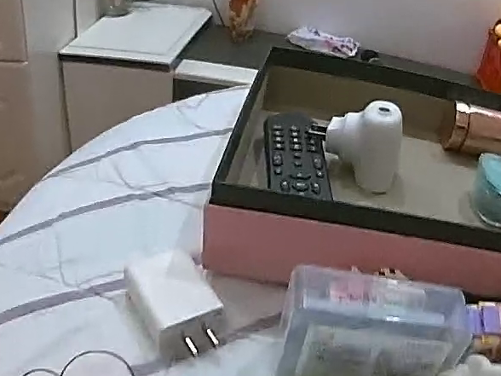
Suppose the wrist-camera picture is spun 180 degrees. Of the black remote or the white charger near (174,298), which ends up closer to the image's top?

the white charger

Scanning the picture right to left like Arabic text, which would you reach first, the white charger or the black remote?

the black remote

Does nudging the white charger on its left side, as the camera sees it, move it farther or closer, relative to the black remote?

closer

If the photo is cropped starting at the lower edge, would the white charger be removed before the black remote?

yes

